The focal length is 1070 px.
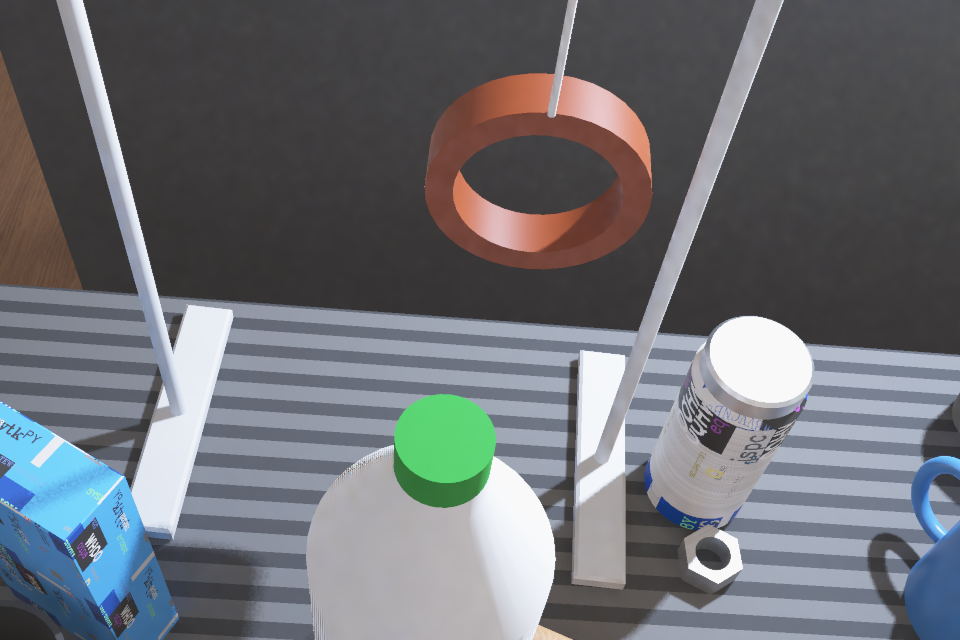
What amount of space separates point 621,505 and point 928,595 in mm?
178

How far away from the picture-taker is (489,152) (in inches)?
36.38

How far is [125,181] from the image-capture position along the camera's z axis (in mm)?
489

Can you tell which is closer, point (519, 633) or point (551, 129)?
point (519, 633)

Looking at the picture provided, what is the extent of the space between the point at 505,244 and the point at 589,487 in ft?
0.663

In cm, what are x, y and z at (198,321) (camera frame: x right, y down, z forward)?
(-18.2, 0.1, 69.3)

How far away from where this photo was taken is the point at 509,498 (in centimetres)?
35.0

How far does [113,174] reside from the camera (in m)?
0.482

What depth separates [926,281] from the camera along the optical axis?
1.049m

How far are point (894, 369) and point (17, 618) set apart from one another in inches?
22.14

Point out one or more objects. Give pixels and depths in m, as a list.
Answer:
- nut [719,547]: 0.634 m
- jar [728,421]: 0.549 m

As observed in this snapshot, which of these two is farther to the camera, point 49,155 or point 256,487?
point 49,155

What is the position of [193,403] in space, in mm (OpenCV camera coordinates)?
(-176, 51, 657)

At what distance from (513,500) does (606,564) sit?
0.284 m

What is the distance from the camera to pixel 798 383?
1.780ft

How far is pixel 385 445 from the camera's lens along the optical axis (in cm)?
66.5

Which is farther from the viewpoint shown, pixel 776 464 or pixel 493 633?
pixel 776 464

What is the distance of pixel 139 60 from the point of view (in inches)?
33.57
